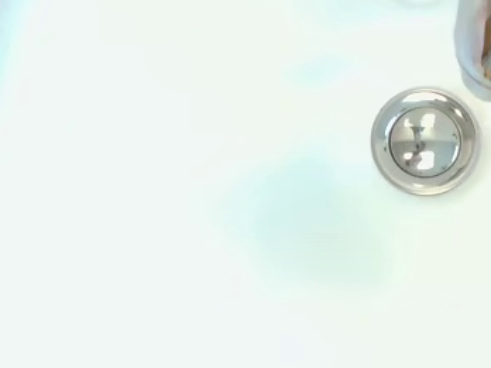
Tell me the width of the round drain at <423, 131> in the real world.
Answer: 5cm
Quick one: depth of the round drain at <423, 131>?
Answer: 45cm
